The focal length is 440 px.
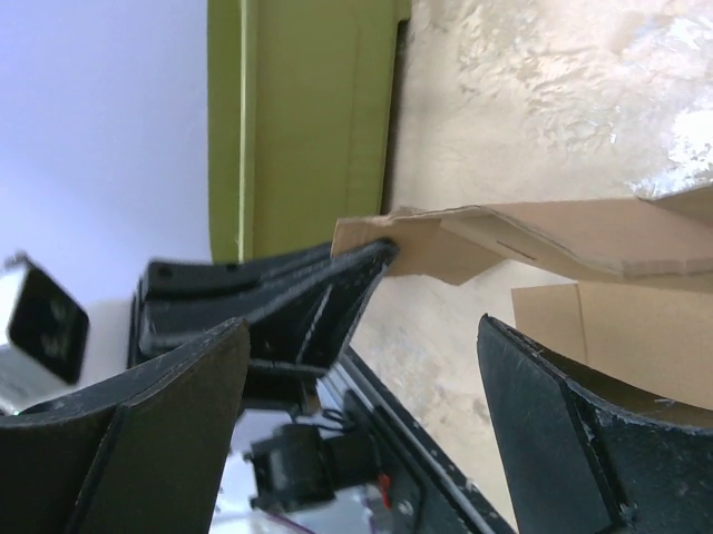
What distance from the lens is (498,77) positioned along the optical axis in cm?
32.9

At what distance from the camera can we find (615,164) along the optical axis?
0.248m

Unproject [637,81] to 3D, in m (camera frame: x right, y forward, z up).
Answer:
(0.148, 0.234, 0.104)

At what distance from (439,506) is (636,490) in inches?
15.97

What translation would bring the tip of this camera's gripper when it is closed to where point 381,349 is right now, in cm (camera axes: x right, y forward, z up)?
(2.1, 37.7, -7.3)

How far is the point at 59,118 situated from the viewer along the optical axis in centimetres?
54.2

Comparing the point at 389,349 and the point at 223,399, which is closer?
the point at 223,399

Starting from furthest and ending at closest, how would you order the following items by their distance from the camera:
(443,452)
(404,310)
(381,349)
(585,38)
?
(381,349) → (404,310) → (443,452) → (585,38)

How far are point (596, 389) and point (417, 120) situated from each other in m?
0.389

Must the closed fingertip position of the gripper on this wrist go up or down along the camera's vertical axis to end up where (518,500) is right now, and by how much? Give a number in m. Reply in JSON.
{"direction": "down", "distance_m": 0.039}

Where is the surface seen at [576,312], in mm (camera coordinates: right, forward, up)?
(134, 277, -24)

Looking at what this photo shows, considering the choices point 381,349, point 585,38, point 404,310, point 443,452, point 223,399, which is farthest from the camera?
point 381,349

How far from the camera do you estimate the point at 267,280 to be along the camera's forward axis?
21.9 cm

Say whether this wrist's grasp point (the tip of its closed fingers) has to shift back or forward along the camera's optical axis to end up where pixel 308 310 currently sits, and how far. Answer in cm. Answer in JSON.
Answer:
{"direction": "forward", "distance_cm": 7.1}

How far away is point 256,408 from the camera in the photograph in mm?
222

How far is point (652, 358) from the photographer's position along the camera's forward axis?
0.768 feet

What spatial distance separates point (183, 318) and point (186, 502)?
112 mm

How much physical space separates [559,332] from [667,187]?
0.360ft

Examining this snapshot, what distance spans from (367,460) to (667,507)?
0.479 metres

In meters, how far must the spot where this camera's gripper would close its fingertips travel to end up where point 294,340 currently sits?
0.088

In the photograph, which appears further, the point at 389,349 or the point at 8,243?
the point at 8,243

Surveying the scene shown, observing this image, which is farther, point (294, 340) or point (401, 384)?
point (401, 384)

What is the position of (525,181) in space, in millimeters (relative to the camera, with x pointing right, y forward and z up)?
(114, 310, 65)

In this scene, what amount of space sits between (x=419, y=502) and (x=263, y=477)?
0.528 ft

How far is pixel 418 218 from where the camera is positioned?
208 millimetres

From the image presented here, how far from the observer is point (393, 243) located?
216 millimetres

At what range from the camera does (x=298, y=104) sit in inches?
15.46
